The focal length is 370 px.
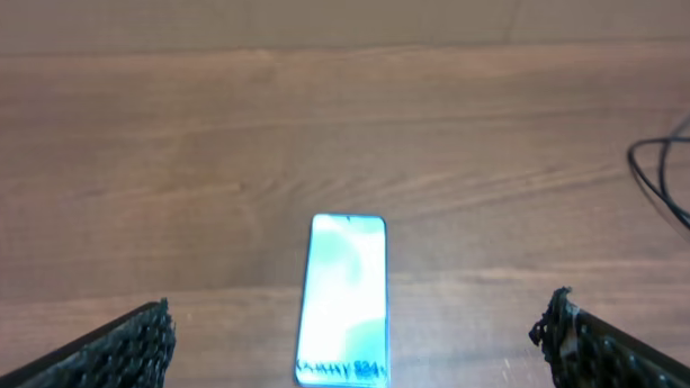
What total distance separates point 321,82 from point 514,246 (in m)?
0.32

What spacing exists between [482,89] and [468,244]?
0.815ft

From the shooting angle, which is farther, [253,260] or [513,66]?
[513,66]

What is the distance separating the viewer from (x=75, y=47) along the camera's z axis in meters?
0.52

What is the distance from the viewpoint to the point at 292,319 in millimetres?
319

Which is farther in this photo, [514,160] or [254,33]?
[254,33]

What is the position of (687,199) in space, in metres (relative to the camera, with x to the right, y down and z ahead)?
(0.383, 0.006, 0.403)

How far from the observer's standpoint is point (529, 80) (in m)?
0.52

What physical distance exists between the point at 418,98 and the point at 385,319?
0.30 metres

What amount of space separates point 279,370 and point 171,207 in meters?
0.20

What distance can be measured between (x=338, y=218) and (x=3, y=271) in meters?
0.32

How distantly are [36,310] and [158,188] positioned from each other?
0.15 m

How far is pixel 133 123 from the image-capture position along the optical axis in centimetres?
45.0

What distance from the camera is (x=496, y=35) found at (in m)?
0.56

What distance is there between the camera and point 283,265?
1.139ft

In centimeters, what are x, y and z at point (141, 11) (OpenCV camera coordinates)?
(-27.5, -24.7, 49.1)

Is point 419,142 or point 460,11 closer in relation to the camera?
point 419,142

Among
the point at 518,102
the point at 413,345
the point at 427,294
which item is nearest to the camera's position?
the point at 413,345

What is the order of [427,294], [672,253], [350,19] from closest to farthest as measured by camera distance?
[427,294], [672,253], [350,19]

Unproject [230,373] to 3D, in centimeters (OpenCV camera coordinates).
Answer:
(-9.2, 14.5, 29.3)

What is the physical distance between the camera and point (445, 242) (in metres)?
0.37

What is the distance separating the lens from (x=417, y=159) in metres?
0.43

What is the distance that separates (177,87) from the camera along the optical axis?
491 millimetres
